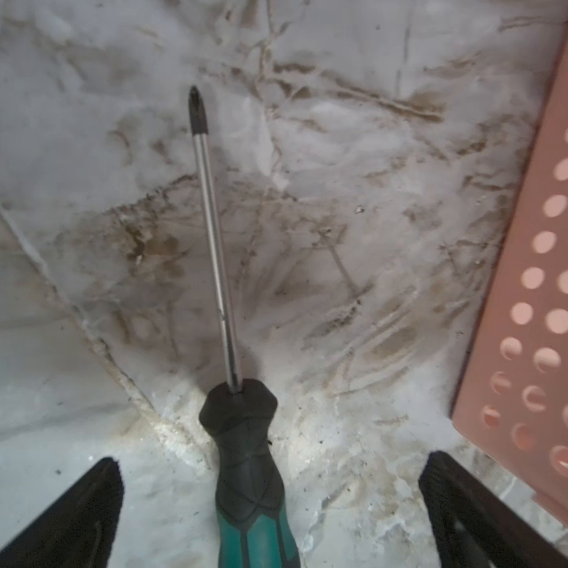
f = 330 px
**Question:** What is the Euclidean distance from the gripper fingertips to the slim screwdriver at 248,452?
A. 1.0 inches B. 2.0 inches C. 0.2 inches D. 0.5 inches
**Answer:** A

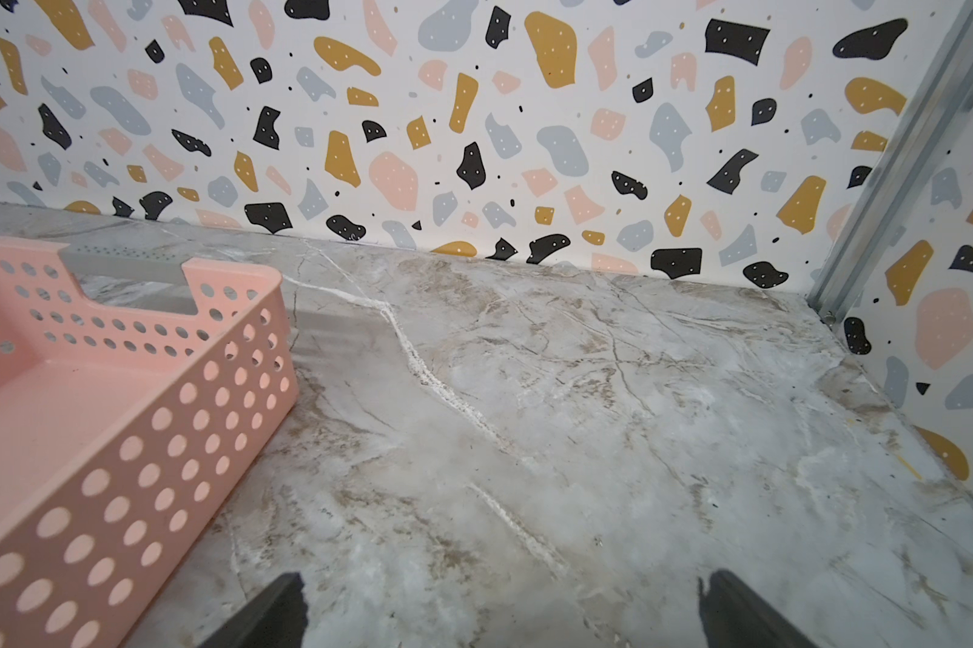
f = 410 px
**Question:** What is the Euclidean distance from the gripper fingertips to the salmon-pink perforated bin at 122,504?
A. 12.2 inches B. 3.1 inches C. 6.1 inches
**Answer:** C

